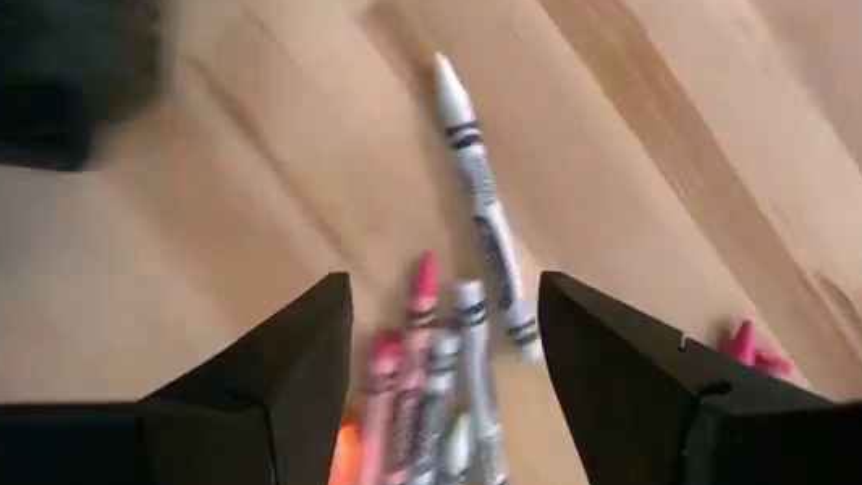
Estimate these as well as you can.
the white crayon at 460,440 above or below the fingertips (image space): below
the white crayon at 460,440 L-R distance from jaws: right: 0.3 inches
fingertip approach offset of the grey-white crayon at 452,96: 2.1 inches
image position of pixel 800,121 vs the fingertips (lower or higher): higher
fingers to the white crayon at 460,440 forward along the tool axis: 1.4 inches
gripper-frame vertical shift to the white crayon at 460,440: down: 3.0 inches
